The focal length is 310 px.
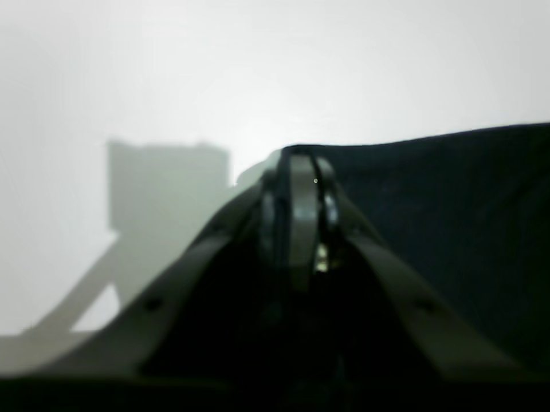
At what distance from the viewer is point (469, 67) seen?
127 millimetres

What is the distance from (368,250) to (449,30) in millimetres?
108

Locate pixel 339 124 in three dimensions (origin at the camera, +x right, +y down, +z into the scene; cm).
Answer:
(2.7, -3.3, 12.6)

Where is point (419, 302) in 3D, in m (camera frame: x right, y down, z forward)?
(0.030, 0.020, 0.063)

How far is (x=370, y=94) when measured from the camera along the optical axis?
12.6 cm

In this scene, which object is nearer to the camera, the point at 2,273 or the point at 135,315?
the point at 135,315

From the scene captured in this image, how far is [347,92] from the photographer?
0.12 m

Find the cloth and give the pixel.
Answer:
[495,200]

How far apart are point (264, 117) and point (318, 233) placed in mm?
53

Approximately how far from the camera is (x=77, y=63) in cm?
11.5

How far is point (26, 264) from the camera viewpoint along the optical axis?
0.12m

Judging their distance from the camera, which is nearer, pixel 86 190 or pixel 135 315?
pixel 135 315

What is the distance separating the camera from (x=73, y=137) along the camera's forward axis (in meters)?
0.12

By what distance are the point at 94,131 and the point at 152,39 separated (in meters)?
0.04

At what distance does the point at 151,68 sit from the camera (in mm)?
117

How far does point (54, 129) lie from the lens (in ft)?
0.39
